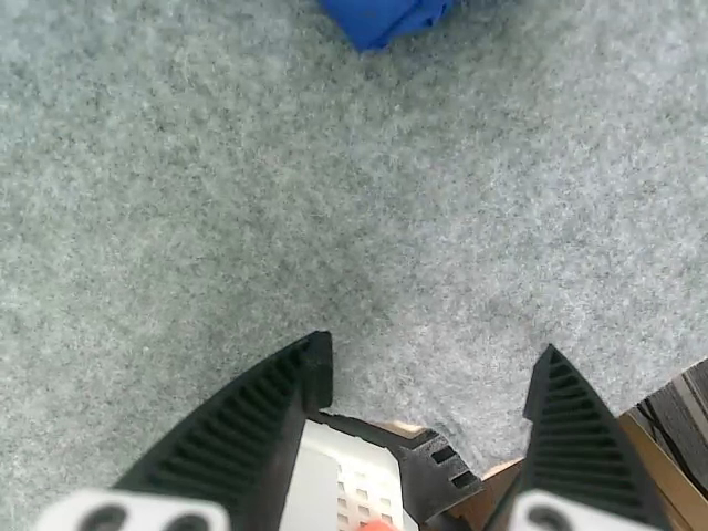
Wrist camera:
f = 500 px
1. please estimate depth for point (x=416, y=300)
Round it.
roughly 20 cm
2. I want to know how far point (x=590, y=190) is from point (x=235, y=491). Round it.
roughly 16 cm
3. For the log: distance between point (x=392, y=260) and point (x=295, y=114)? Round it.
roughly 6 cm
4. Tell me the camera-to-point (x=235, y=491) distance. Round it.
roughly 8 cm
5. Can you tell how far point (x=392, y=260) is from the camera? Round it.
roughly 19 cm
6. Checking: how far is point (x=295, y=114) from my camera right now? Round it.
roughly 18 cm
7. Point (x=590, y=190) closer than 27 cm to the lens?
yes
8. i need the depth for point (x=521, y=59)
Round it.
roughly 17 cm
